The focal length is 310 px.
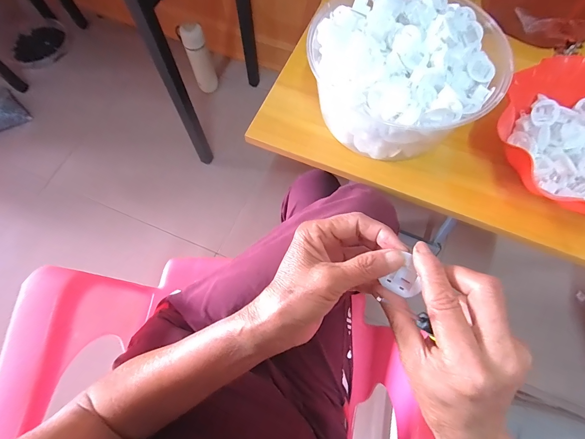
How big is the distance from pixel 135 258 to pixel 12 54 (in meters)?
1.001

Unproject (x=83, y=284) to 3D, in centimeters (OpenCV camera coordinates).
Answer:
(-25.5, 7.9, 37.2)

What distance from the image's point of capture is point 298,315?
20.2cm

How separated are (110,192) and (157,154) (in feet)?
0.817

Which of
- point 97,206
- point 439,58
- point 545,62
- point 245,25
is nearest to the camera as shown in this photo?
point 439,58

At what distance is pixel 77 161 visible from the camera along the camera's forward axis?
1.064 meters

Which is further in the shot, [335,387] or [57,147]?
[57,147]

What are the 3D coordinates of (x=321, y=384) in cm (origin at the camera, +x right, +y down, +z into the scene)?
(3.7, 21.1, 38.9)

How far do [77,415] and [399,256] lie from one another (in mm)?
274

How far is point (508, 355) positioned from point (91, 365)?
0.475m

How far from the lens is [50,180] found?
1003 millimetres

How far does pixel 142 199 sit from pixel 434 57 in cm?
121.2

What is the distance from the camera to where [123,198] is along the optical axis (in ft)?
3.963

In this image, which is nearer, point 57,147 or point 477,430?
point 477,430

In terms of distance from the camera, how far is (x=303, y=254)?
0.221 m

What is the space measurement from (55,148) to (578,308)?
5.466ft

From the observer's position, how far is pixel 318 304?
0.201 metres

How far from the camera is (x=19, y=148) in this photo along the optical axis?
105.2 centimetres

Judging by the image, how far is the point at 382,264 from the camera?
0.210 m

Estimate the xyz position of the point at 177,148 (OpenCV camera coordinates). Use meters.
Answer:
(-0.497, -0.305, 1.316)

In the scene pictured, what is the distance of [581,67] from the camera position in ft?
1.295

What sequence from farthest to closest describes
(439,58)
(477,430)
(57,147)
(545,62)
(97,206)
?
(97,206) → (57,147) → (545,62) → (439,58) → (477,430)
